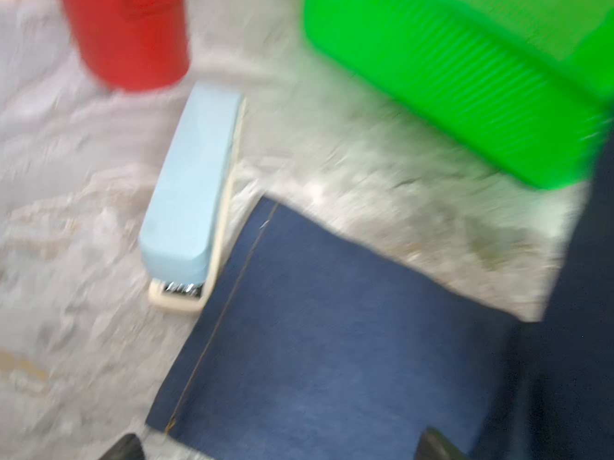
> Which vertical adjustment, up or down in the camera picture, aims the jaws straight at the red pencil cup?
Up
> Estimate how far the red pencil cup sits to the left or right of the gripper tips.
Left: 0.100 meters
> Along the approach direction, how far must the gripper still advance to reach the red pencil cup?
~0.187 meters
